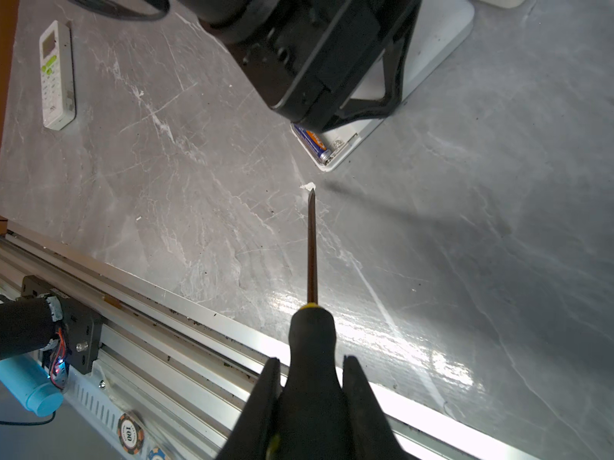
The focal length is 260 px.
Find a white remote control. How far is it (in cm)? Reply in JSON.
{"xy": [55, 46], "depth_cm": 36.8}
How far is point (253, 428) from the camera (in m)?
0.063
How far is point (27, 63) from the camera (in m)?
0.442
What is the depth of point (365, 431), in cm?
6.1
